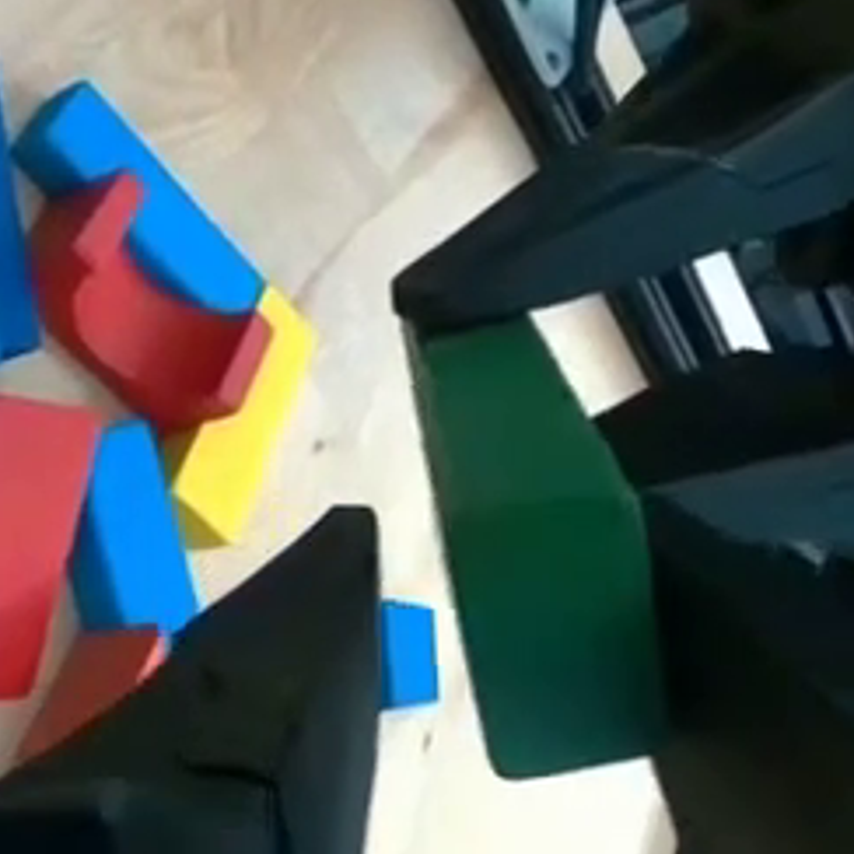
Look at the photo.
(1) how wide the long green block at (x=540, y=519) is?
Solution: 15 millimetres
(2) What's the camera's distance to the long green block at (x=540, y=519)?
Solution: 87 millimetres
